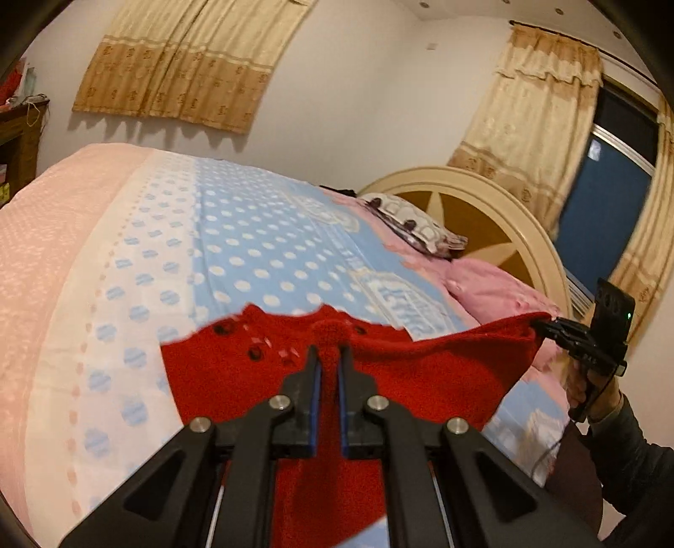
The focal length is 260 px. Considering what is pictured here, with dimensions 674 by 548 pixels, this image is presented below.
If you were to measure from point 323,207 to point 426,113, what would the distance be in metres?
1.353

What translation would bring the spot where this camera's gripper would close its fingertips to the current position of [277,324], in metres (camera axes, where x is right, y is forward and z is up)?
(-0.074, 0.224, -0.021)

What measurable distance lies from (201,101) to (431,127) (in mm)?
1612

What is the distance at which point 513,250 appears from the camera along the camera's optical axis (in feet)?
3.330

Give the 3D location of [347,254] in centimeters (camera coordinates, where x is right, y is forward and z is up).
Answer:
(4.7, 69.6, 8.3)

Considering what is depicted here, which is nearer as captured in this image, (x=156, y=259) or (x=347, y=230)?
(x=156, y=259)

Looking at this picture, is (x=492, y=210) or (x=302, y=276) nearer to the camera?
(x=302, y=276)

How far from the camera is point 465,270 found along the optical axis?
828mm

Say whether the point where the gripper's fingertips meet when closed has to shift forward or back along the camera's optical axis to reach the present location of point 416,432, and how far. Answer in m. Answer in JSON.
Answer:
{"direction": "back", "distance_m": 0.069}

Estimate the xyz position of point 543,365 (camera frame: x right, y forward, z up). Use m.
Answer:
(0.681, 0.581, -0.257)

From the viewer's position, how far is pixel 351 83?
5.911ft

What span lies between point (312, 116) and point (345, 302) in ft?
6.567

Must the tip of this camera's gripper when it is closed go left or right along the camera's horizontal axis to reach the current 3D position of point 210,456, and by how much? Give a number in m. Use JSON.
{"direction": "left", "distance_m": 0.033}

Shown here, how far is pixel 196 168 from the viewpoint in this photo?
76.9cm

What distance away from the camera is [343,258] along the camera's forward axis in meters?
0.670

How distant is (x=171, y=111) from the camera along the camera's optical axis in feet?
3.804

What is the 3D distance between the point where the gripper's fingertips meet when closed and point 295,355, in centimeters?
21.0

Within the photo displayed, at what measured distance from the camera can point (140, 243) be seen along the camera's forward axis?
1.156ft

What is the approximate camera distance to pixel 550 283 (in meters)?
0.847

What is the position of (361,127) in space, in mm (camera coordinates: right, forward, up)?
(303, 2129, 1510)

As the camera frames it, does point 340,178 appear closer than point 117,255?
No

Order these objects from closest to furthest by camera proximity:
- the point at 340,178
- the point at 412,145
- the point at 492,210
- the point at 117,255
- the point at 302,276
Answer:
the point at 117,255
the point at 302,276
the point at 492,210
the point at 412,145
the point at 340,178

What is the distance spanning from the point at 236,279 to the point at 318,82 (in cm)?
212.2

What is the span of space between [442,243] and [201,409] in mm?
1183

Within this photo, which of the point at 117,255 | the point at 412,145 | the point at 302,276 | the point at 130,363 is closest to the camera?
the point at 130,363

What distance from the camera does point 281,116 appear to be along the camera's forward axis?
5.672 ft

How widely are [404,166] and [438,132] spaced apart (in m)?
0.384
